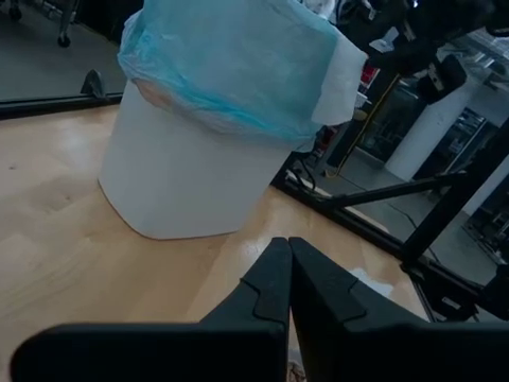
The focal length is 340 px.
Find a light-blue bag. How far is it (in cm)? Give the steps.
Pixel: (233, 54)
Edges: (124, 38), (323, 79)
Size in pixels = √((323 − 124)² + (79 − 38)²) = 203 px
Physical size ≈ 20.1 cm
Depth = focal length × physical size / size in pixels = 340 × 20.1 / 203 = 33.7 cm
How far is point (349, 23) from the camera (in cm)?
44.1
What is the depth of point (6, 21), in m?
3.396
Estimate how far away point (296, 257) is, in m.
0.090
